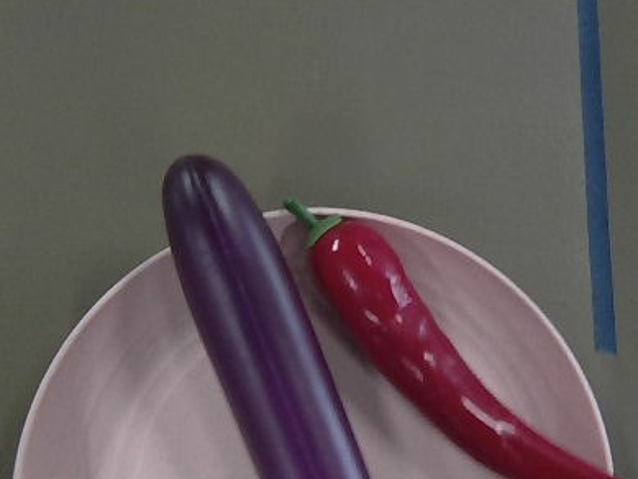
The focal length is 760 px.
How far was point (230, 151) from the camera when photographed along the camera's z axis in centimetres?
36.1

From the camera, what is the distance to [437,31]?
39.0cm

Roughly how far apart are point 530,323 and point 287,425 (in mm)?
116

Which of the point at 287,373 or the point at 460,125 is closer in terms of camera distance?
the point at 287,373

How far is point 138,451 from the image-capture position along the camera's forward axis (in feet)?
1.002

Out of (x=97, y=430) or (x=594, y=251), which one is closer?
(x=97, y=430)

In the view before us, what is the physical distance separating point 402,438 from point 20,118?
0.223 metres

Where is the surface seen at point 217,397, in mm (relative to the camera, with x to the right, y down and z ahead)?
(-42, 65, 314)

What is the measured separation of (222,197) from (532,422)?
16.1cm

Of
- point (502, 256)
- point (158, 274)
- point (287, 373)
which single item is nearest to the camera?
point (287, 373)

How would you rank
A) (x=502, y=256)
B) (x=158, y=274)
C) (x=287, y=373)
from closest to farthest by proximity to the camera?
(x=287, y=373) → (x=158, y=274) → (x=502, y=256)

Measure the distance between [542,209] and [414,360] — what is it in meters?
0.109

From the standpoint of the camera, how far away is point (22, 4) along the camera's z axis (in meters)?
0.376

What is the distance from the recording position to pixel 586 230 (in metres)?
0.362

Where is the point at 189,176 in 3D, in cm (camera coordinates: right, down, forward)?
(-5.2, -2.5, 31.3)

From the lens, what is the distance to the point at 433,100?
0.378 meters

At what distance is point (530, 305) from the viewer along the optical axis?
0.324 m

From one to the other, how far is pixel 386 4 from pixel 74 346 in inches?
8.91

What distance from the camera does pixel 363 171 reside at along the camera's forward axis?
361mm

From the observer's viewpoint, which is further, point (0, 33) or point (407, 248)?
point (0, 33)

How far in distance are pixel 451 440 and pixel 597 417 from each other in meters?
0.063

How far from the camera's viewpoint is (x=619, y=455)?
0.327 metres

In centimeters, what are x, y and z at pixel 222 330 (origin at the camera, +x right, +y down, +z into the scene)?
(-3.7, 3.5, 29.5)
